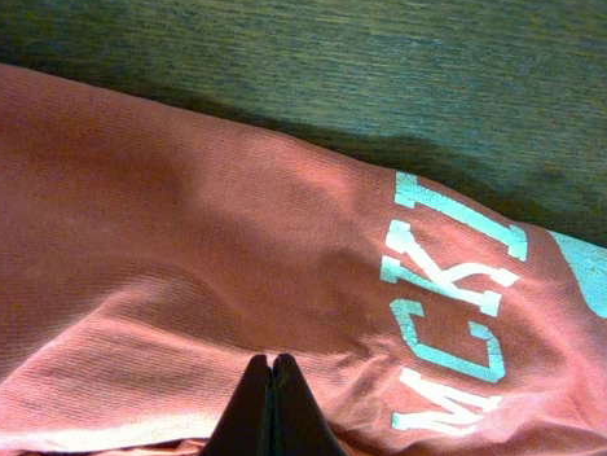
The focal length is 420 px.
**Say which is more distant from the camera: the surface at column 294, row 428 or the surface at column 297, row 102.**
I think the surface at column 297, row 102.

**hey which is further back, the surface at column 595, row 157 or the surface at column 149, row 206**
The surface at column 595, row 157 is further.

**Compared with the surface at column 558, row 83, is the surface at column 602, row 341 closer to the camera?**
no

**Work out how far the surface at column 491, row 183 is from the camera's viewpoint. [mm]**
Depth: 128 millimeters.

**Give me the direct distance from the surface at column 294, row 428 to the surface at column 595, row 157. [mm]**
I'd say 122 millimeters.

